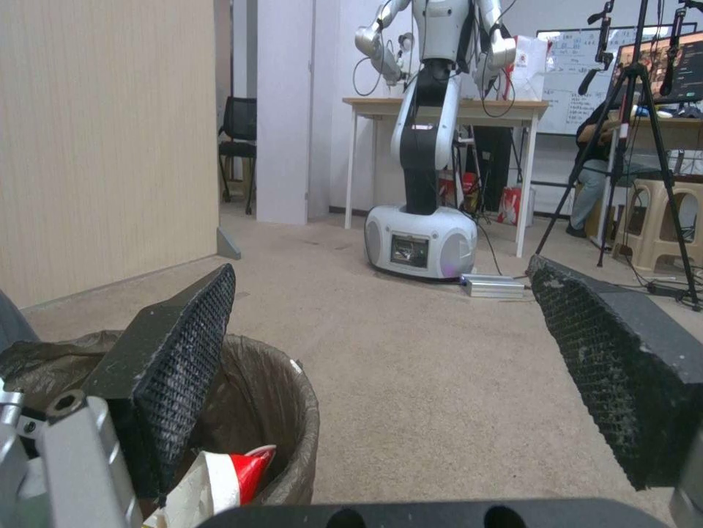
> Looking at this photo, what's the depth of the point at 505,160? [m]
I'd estimate 3.427 metres.
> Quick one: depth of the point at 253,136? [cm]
Maybe 297.5 centimetres.
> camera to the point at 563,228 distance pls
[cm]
About 292.2 centimetres.
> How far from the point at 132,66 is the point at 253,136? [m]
~1.830 metres
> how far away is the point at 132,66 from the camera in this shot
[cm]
Somewhere near 117.4 centimetres.
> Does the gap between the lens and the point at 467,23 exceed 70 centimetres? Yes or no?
Yes.
